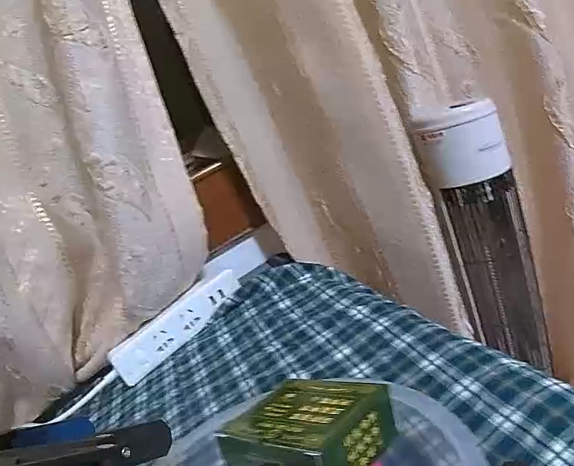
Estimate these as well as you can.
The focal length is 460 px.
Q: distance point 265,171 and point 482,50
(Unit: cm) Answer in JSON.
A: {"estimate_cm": 43.4}
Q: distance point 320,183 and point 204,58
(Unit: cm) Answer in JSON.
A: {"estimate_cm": 23.9}
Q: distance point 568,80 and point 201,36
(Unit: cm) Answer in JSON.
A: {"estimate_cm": 58.3}
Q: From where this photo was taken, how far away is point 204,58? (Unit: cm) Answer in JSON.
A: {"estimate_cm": 57.9}
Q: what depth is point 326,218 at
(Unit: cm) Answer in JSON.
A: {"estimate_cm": 64.7}
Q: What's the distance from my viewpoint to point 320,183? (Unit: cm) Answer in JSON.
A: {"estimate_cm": 62.8}
